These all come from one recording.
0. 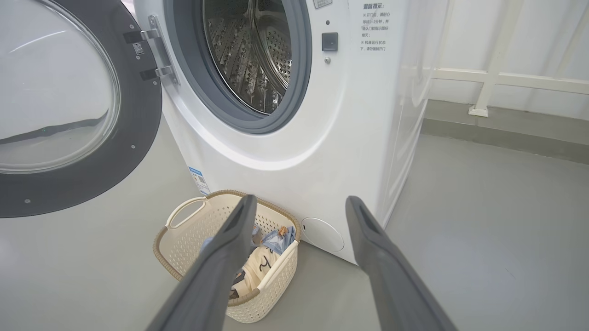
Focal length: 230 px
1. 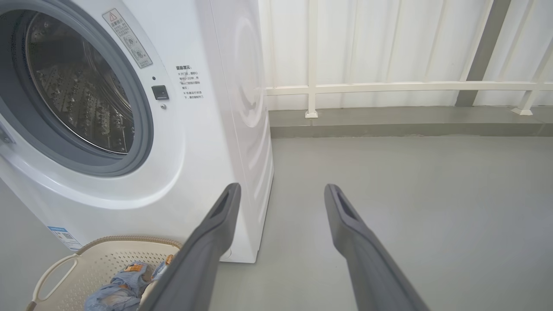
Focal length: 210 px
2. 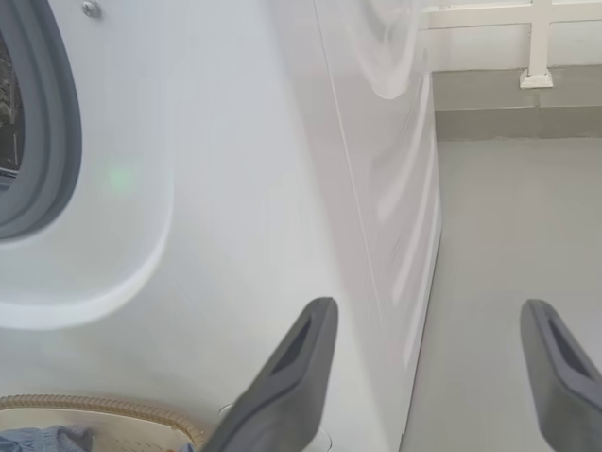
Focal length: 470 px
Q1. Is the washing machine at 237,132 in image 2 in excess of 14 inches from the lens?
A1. no

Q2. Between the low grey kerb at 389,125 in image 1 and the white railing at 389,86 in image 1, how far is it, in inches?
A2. roughly 7.7 inches

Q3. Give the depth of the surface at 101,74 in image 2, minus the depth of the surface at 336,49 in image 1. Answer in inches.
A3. -30.1 inches

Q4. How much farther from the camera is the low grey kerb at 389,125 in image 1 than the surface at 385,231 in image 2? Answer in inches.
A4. 26.8 inches

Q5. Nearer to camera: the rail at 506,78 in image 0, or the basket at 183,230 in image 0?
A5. the basket

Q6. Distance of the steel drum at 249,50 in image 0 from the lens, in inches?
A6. roughly 22.1 inches

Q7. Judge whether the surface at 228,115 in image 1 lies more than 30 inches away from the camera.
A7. no

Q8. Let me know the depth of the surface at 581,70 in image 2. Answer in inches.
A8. roughly 38.3 inches

